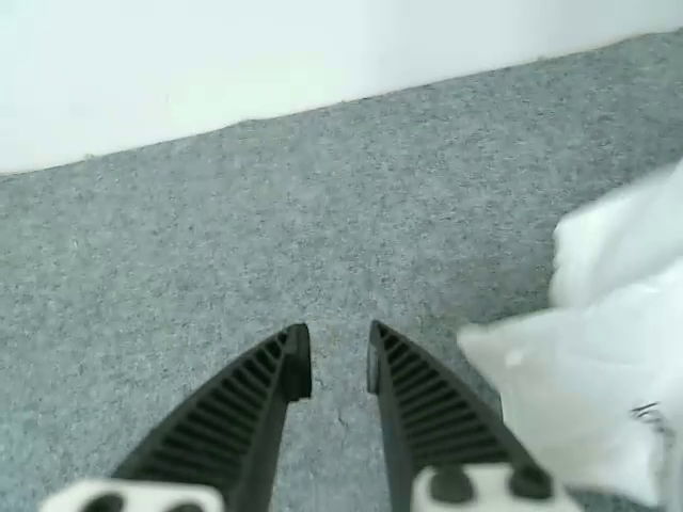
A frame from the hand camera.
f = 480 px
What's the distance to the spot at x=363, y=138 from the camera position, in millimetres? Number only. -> 489
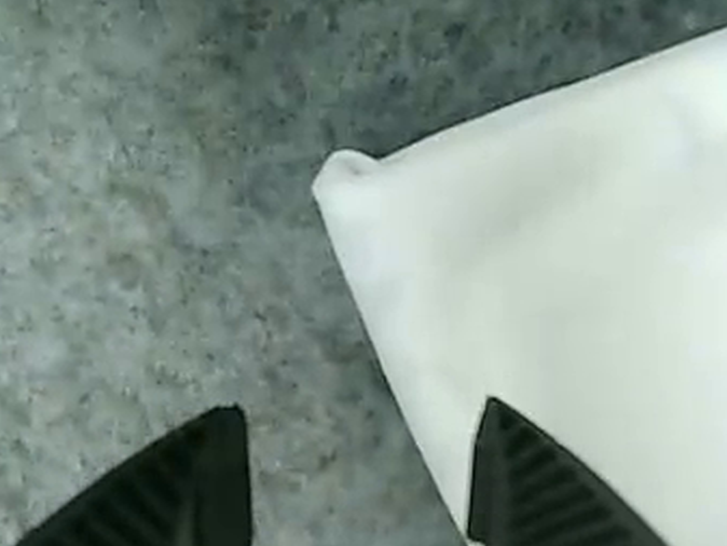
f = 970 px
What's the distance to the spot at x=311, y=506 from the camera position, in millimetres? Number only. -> 179
